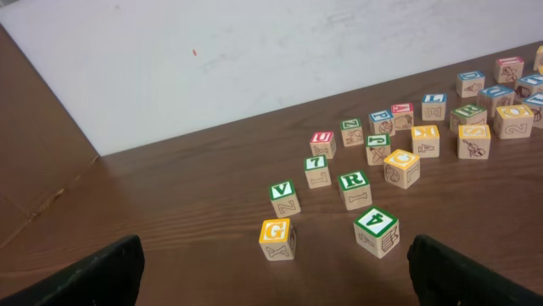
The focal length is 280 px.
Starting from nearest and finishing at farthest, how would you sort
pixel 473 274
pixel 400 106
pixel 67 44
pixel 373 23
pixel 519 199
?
pixel 473 274
pixel 519 199
pixel 400 106
pixel 373 23
pixel 67 44

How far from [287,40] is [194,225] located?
38.8cm

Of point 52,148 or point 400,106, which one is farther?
point 52,148

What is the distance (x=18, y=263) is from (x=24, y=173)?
18.7 cm

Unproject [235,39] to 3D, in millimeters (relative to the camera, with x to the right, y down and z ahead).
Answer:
(-76, -225, 547)

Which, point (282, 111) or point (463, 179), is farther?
point (282, 111)

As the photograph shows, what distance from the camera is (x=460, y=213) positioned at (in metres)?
0.27

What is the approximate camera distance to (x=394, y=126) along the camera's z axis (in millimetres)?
401

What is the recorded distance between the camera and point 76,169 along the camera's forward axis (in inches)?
24.83

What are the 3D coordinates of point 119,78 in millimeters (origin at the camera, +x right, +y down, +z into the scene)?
(-336, -162, 596)

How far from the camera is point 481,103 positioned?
15.22 inches

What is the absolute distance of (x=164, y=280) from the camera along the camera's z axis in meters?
0.31

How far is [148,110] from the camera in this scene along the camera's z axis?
633 mm

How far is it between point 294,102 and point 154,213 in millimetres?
361

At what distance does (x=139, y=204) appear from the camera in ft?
1.50

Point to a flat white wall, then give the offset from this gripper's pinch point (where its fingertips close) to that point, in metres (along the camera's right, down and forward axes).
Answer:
[254,59], offset (-0.037, -0.226, 0.470)

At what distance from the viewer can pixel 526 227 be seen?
0.24 metres

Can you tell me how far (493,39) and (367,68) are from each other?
0.787ft
